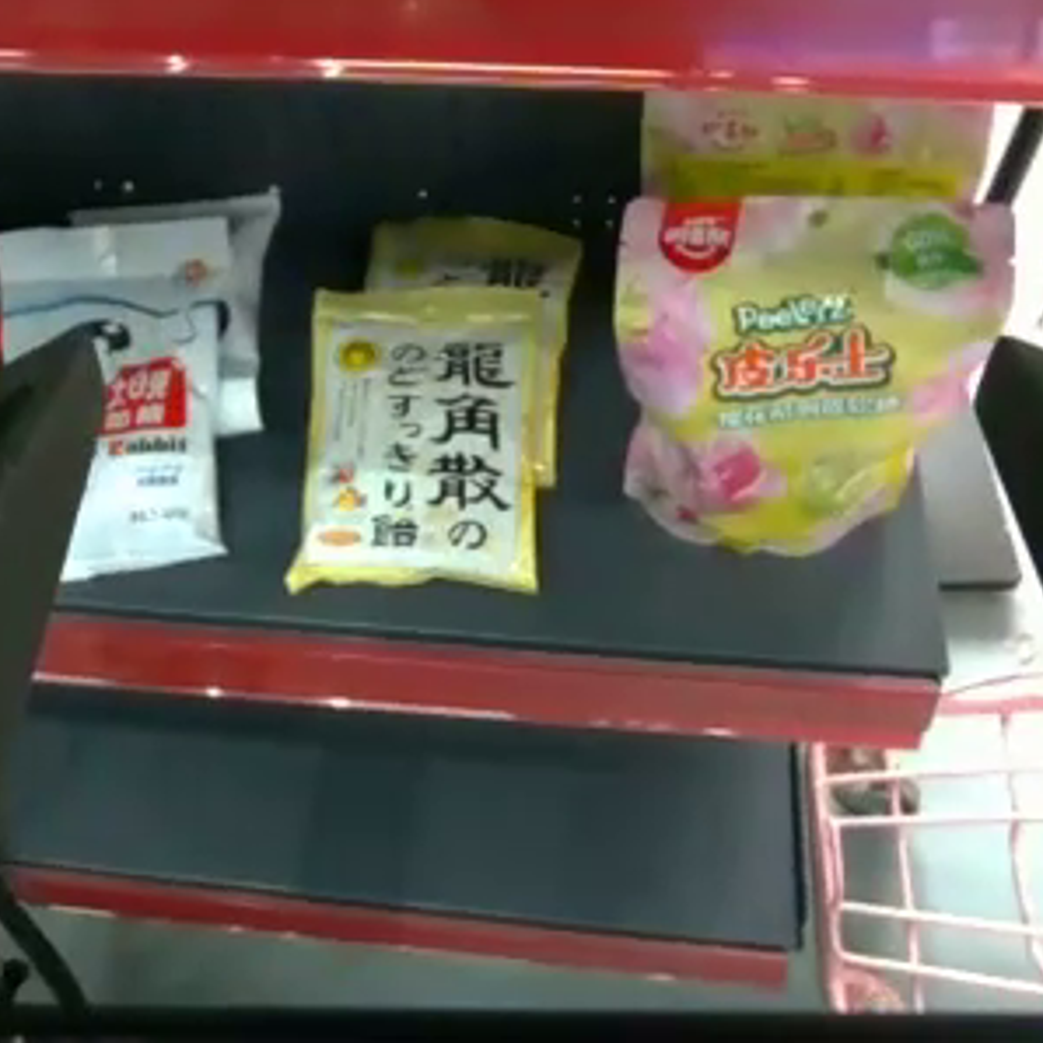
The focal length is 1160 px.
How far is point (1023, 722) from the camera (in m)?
0.99
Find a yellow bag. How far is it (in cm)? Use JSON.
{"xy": [425, 355], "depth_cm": 66.5}
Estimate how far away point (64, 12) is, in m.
0.27
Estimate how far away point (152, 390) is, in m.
0.65
